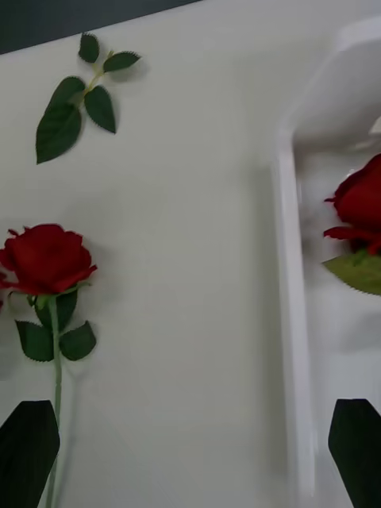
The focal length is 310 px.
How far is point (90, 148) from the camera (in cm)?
34.5
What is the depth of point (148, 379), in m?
0.302
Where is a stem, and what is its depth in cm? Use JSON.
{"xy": [51, 302], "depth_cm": 30.2}
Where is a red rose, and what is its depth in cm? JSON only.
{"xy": [41, 258], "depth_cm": 26.9}
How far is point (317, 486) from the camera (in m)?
0.259
